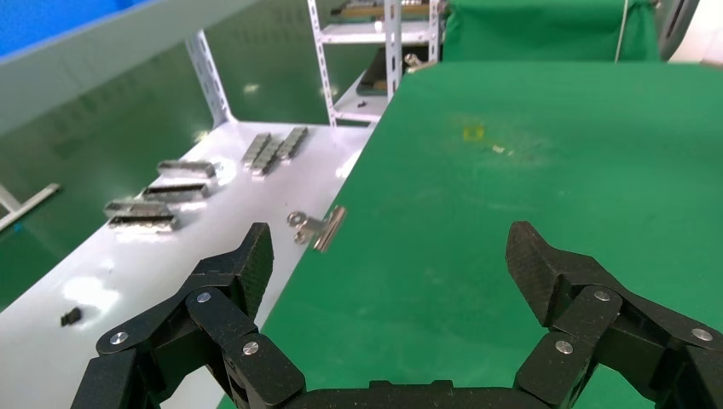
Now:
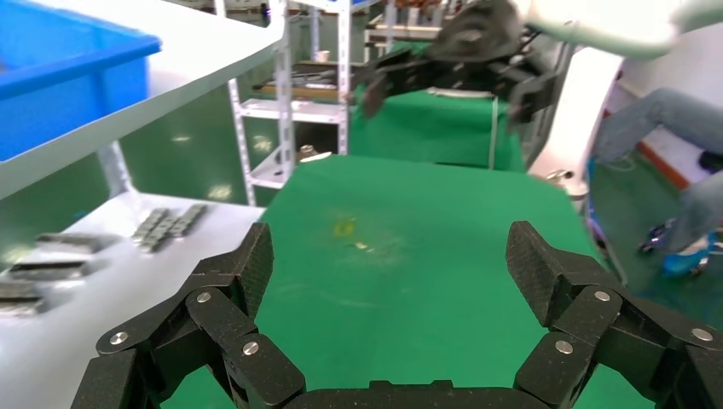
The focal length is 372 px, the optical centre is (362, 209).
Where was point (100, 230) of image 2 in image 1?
[212, 156]
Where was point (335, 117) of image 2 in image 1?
[425, 33]
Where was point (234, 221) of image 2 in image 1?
[339, 142]
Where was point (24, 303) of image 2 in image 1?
[161, 221]
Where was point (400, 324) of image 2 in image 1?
[567, 227]
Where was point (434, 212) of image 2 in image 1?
[577, 111]
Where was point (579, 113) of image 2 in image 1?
out of view
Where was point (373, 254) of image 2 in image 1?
[514, 156]
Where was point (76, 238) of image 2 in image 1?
[192, 164]
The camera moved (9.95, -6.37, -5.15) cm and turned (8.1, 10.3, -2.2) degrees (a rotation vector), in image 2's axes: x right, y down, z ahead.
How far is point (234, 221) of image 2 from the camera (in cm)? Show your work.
Match in image 1: (339, 142)
Lens distortion: small
Without the rotation = (339, 142) rotated by (-8.1, -10.3, 2.2) degrees = (273, 192)
Shift in x = 273 - 234 = 39 px
Pixels from centre = 273 - 362 = -89 px
Depth = (focal length * move right - pixels from centre * move ahead) / shift = (372 * 9.95 - (-89) * (-5.15)) / 39 = (3701.4 - 458.35) / 39 = 3243.05 / 39 = 83.2 cm
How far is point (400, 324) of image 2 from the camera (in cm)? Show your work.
Match in image 1: (567, 227)
Lens distortion: small
Without the rotation = (567, 227) rotated by (-8.1, -10.3, 2.2) degrees = (488, 283)
Shift in x = 488 - 400 = 88 px
Pixels from centre = 488 - 362 = 126 px
Depth = (focal length * move right - pixels from centre * move ahead) / shift = (372 * 9.95 - 126 * (-5.15)) / 88 = (3701.4 - (-648.9)) / 88 = 4350.3 / 88 = 49.4 cm
